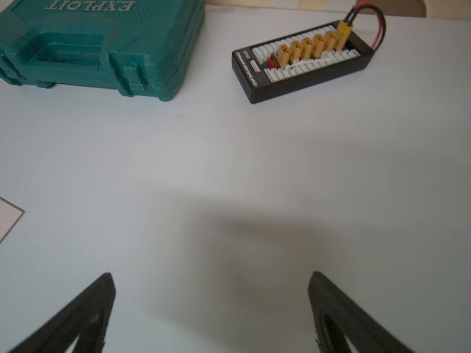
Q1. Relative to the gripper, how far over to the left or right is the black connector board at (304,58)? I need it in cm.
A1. right 10.3

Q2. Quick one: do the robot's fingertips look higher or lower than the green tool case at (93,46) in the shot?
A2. lower

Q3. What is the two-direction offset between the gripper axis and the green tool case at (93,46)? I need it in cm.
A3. left 12.9, then up 10.8

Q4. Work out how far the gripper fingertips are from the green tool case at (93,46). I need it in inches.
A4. 10.1

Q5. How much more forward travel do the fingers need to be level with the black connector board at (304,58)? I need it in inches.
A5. 7.2

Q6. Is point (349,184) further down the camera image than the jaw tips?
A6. no

